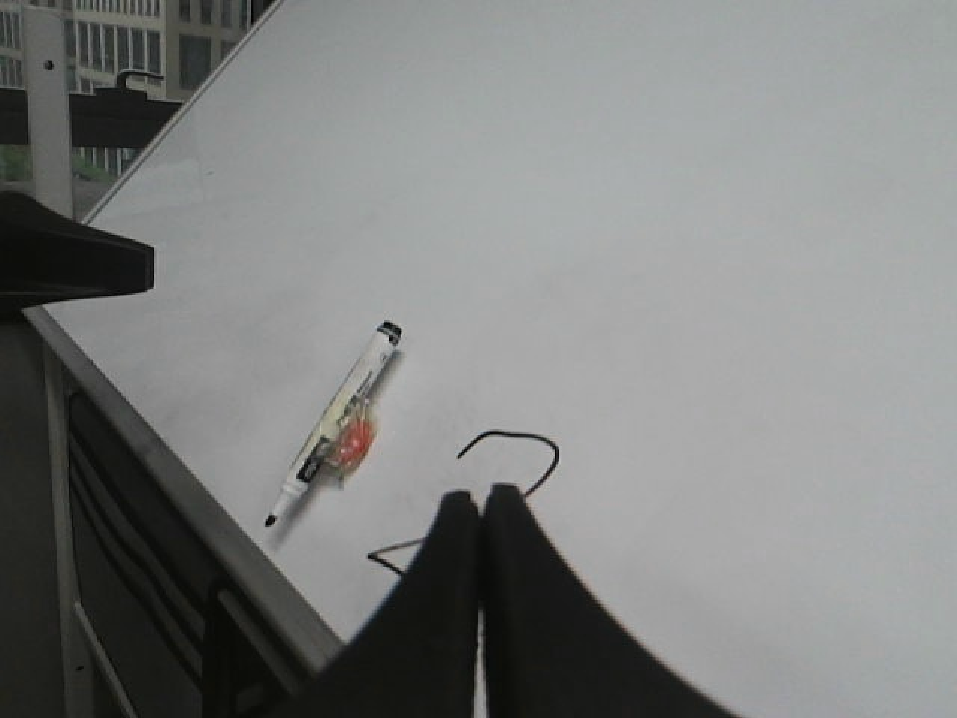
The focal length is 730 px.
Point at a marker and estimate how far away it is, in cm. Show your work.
Pixel: (377, 355)
Edge pixels: (266, 525), (395, 325)
Apparent span = sqrt((395 - 266)^2 + (525 - 325)^2) = 238 px
True span: about 13.3 cm
Distance from the camera = focal length * true span / apparent span = 730 * 13.3 / 238 = 40.8 cm
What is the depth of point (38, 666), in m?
1.03
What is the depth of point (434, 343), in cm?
44.8
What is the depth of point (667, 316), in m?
0.38
